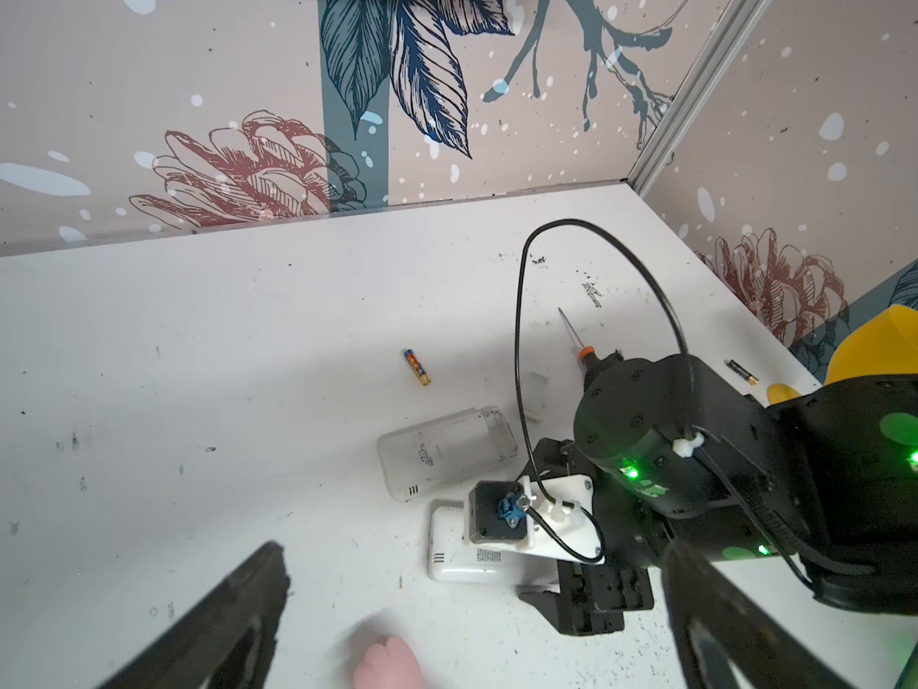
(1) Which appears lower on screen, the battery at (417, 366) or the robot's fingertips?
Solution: the robot's fingertips
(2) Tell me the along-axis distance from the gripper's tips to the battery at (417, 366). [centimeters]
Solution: 30.2
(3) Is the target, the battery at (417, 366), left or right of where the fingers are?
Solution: left
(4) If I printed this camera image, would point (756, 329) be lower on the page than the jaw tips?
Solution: no
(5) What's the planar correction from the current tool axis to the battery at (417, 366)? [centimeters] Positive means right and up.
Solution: -5.4, -12.9
